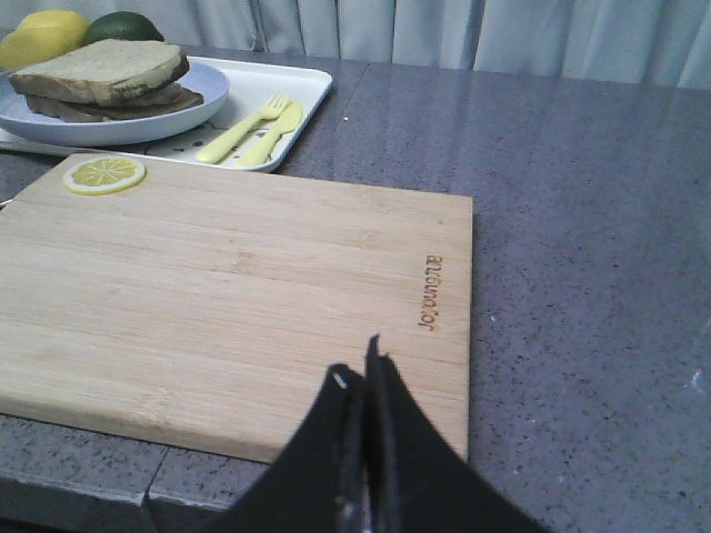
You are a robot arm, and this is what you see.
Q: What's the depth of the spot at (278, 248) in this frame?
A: 14.1 in.
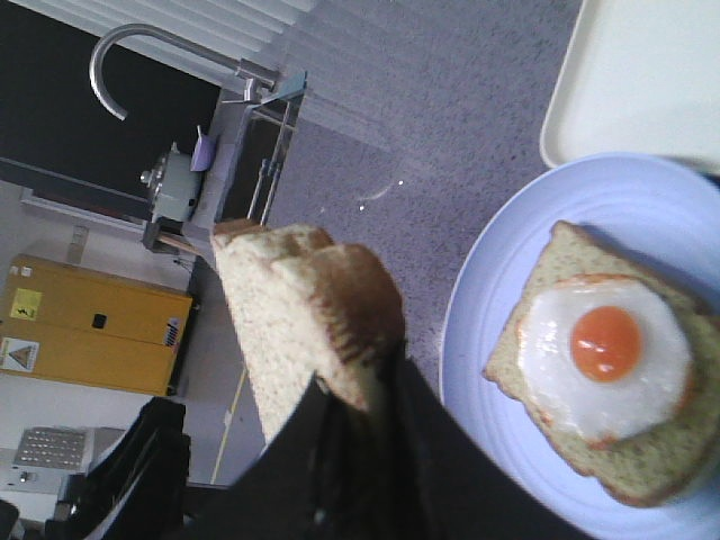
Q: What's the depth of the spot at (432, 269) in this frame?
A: 19.3 in.
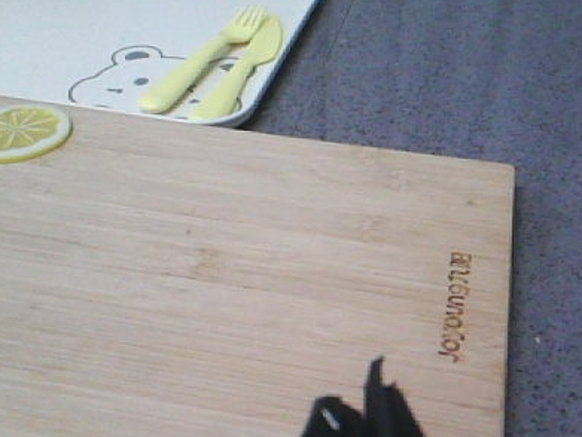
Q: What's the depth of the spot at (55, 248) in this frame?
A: 14.1 in.
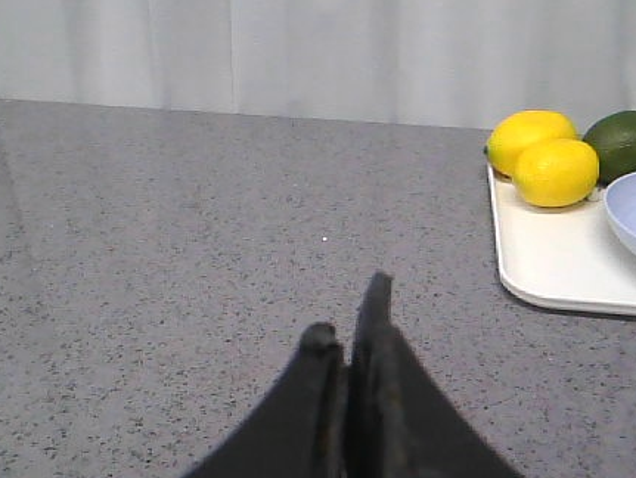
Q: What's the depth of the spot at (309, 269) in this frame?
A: 21.0 in.
